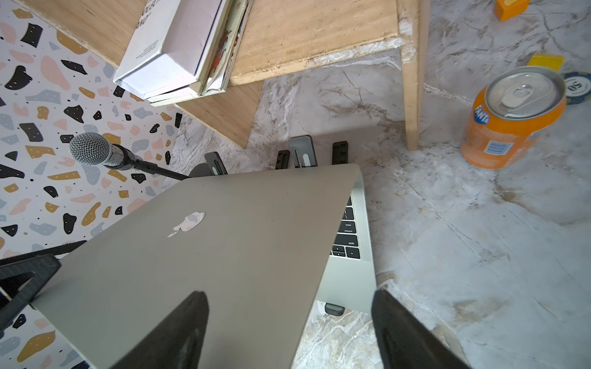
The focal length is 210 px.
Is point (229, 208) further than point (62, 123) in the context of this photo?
No

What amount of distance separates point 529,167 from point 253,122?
51.7cm

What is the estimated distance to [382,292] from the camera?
0.091 metres

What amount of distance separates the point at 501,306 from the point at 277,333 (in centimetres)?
30.4

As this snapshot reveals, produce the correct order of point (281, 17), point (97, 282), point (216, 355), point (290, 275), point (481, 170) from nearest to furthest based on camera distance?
point (216, 355)
point (290, 275)
point (97, 282)
point (281, 17)
point (481, 170)

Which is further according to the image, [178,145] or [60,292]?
[178,145]

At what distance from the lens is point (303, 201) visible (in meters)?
0.187

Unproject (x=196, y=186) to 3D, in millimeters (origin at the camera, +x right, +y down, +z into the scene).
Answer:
(-141, 5, 308)

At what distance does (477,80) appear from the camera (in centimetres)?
32.3

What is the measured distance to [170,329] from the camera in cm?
6.9

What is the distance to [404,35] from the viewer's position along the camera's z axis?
16.9 cm

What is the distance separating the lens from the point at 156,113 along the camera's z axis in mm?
750

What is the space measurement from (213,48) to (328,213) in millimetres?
254

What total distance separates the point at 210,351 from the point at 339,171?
173 millimetres

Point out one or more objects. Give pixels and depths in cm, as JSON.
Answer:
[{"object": "orange fanta can", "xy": [512, 121], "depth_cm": 19.9}, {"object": "microphone", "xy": [91, 148], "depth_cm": 32.9}]

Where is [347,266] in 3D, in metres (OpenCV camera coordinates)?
(0.077, 0.107, 0.285)

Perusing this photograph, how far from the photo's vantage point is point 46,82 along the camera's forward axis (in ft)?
1.735

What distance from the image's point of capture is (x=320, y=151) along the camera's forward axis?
16.80 inches
